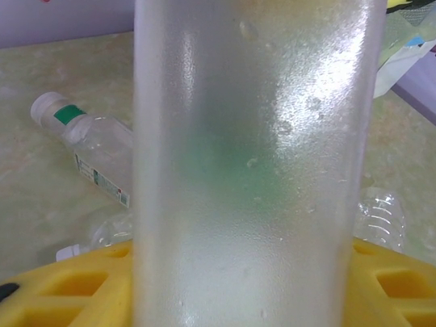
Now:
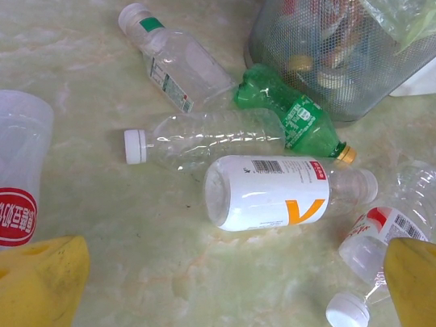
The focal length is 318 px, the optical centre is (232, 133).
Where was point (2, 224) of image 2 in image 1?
out of view
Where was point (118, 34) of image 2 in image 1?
[36, 126]
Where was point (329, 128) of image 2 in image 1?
hidden
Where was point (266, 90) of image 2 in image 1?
hidden
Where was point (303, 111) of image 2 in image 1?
hidden
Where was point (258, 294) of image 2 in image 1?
out of view
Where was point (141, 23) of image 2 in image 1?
[56, 115]
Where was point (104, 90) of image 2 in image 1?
[29, 200]
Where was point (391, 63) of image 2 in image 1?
hidden
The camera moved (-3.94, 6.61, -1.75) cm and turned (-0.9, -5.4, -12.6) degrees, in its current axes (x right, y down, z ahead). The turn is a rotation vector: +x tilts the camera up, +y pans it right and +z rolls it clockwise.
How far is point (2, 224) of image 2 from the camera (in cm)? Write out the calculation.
Match in image 1: out of view, so can't triangulate
Estimated depth ≈ 19.7 cm
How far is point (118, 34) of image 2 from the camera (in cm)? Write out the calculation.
Match in image 1: (36, 126)
Lens distortion: small
Corrected for the turn = (36, 126) rotated by (0.9, 5.4, 12.6) degrees = (81, 84)
Shift in y = 84 - 34 = 50 px
Pixels from centre = 84 - 133 = -49 px
Depth = (focal length · move down - pixels from centre · move ahead) / shift = (318 · 6.61 - (-49) · (-1.75)) / 50 = (2101.98 - 85.75) / 50 = 2016.23 / 50 = 40.3 cm
